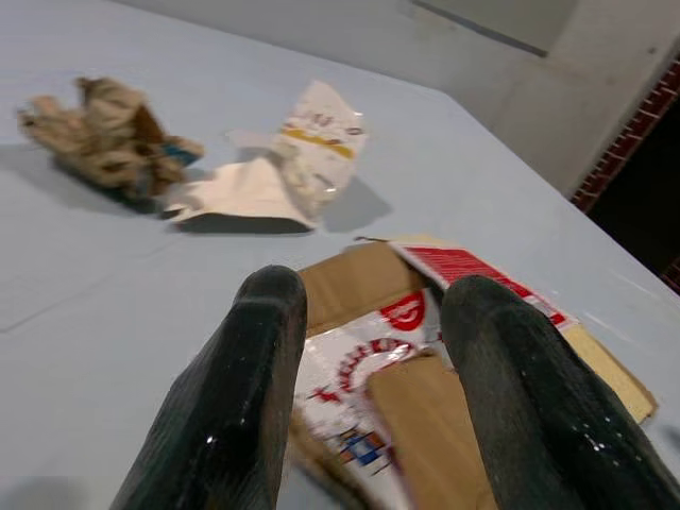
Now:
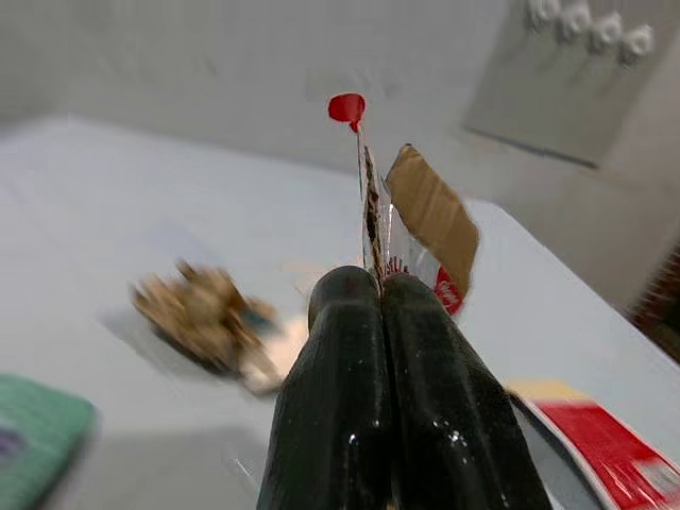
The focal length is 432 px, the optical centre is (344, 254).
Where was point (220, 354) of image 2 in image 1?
[132, 178]
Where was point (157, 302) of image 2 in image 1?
[50, 122]
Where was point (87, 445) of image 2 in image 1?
out of view
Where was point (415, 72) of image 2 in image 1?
out of view
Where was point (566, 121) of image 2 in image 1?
[519, 0]
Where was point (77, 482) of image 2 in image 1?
out of view
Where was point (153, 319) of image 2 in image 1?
[47, 143]
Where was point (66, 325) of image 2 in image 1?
out of view
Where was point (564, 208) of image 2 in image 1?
[510, 99]
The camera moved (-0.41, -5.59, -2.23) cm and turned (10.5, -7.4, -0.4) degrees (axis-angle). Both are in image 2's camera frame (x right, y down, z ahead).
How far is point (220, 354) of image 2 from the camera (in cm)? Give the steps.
In image 1: (132, 178)
Lens distortion: small
With the camera's turn undone = (132, 178) rotated by (-10.5, 7.4, 0.4) degrees = (200, 259)
Parallax in y = 259 − 354 = -95 px
Pixels from centre = 259 − 254 = 5 px
Depth = (focal length × move down − pixels from centre × move ahead) ÷ parallax = (432 × (-5.59) − 5 × (-2.23)) ÷ (-95) = (-2414.88 − (-11.15)) ÷ (-95) = -2403.73 ÷ (-95) = 25.3 cm
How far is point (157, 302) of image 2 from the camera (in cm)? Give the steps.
In image 1: (50, 122)
Lens distortion: small
With the camera's turn undone = (50, 122) rotated by (-10.5, 7.4, 0.4) degrees = (135, 210)
Parallax in y = 210 − 302 = -92 px
Pixels from centre = 210 − 254 = -44 px
Depth = (focal length × move down − pixels from centre × move ahead) ÷ parallax = (432 × (-5.59) − (-44) × (-2.23)) ÷ (-92) = (-2414.88 − 98.12) ÷ (-92) = -2513 ÷ (-92) = 27.3 cm
